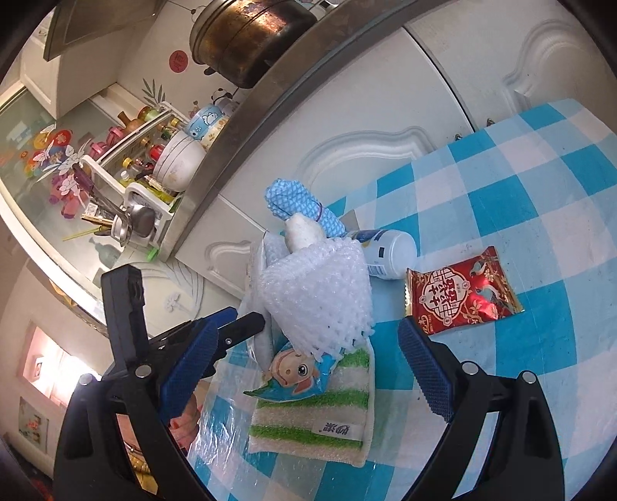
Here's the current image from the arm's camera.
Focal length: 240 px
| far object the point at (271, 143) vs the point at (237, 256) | point at (237, 256) |
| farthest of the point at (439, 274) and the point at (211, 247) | point at (211, 247) |
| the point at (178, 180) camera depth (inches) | 17 |
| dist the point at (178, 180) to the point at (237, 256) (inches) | 9 |
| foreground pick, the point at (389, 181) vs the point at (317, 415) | point at (317, 415) |
